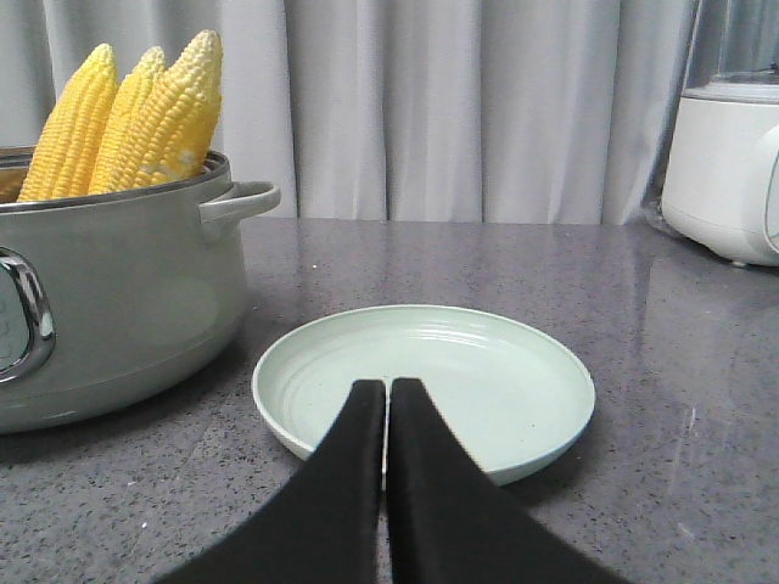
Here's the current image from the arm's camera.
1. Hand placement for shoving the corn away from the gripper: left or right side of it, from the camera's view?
right
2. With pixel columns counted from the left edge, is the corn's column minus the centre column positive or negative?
negative
